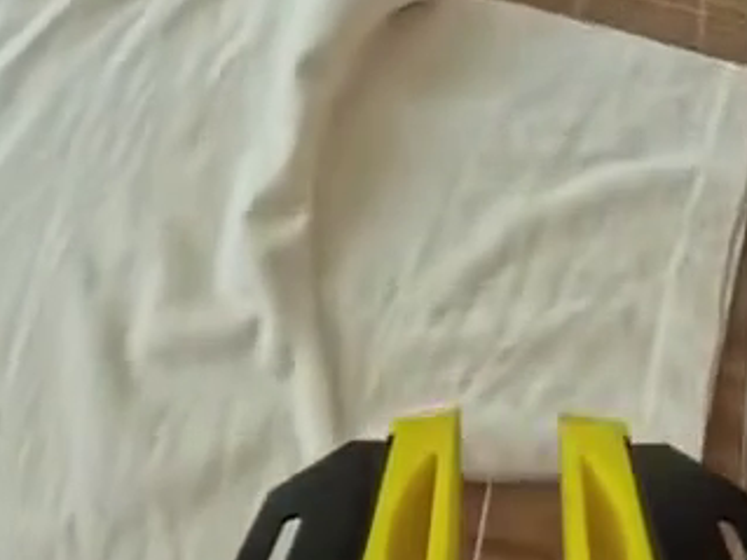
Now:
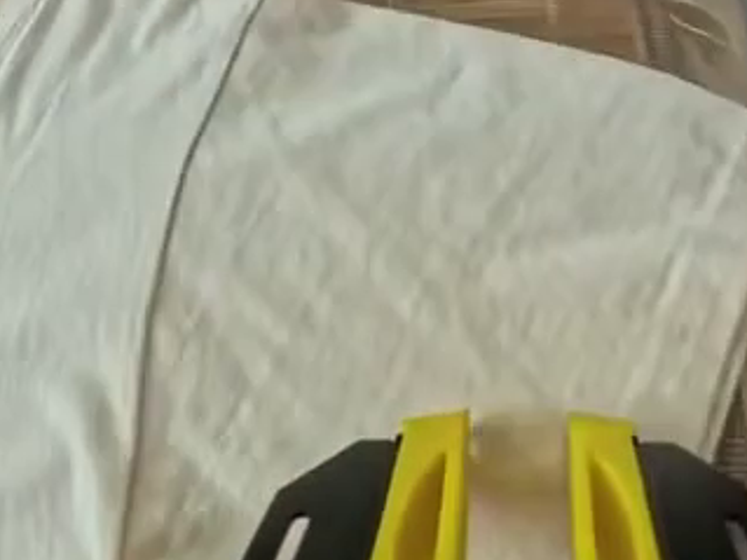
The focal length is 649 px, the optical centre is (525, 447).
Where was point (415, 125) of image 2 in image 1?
[579, 137]
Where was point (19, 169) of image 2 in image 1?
[218, 61]
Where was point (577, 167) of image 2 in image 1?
[692, 207]
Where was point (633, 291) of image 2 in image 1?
[714, 310]
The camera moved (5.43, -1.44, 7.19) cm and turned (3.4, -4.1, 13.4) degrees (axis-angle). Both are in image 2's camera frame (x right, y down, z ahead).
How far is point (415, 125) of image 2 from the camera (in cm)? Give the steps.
Same point in image 1: (579, 137)
Lens distortion: too large to triangulate
Estimated depth ≈ 22.1 cm
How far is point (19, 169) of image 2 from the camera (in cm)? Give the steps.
Same point in image 1: (218, 61)
Lens distortion: too large to triangulate
Estimated depth ≈ 22.5 cm
